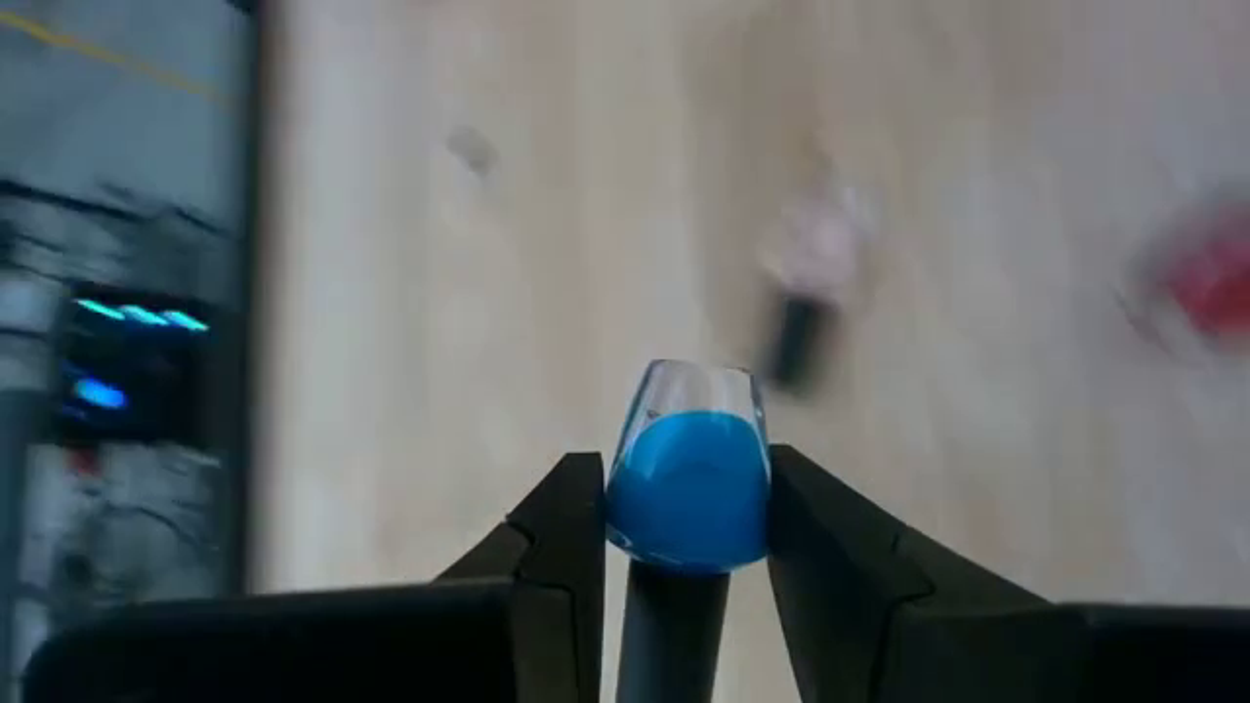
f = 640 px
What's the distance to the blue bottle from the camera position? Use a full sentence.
The blue bottle is at a depth of 9.0 cm.
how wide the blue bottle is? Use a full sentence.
The blue bottle is roughly 2.3 cm across.
